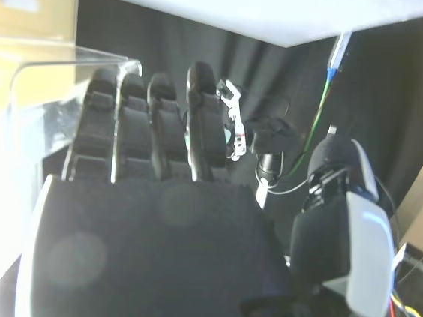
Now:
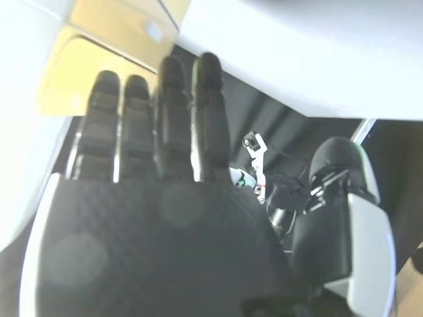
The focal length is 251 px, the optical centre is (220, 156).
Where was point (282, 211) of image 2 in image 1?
[269, 156]
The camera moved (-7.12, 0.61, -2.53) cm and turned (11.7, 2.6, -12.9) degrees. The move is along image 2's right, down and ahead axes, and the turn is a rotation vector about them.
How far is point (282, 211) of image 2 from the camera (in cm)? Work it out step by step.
In image 1: (269, 156)
Lens distortion: small
With the camera's turn undone = (269, 156) rotated by (-11.7, -2.6, 12.9) degrees = (251, 217)
Shift in x = 251 - 282 = -31 px
Pixels from centre = 251 - 220 = 31 px
Depth = (focal length × move right - pixels from centre × move ahead) / shift = (251 × (-7.12) - 31 × (-2.53)) / (-31) = (-1787.12 - (-78.43)) / (-31) = -1708.69 / (-31) = 55.1 cm
